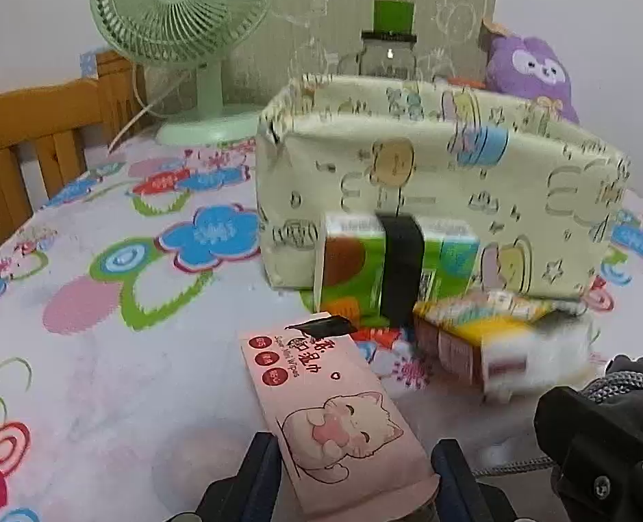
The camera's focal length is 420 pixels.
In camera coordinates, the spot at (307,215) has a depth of 20.1 cm.
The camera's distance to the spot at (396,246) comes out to 18.2 cm.
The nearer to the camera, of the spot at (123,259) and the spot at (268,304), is the spot at (268,304).
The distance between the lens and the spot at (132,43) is 41.0 cm.
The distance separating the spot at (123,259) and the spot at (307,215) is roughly 15.1 cm.
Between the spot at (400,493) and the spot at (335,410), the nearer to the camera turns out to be the spot at (400,493).
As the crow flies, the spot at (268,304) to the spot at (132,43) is 38.9 cm.
